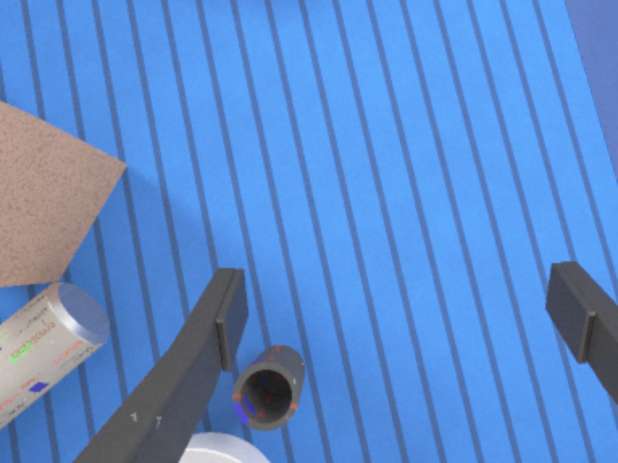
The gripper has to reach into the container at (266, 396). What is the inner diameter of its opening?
31 mm
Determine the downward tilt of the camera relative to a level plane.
86 degrees
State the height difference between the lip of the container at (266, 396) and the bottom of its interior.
63 mm
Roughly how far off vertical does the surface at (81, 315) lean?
1 degree
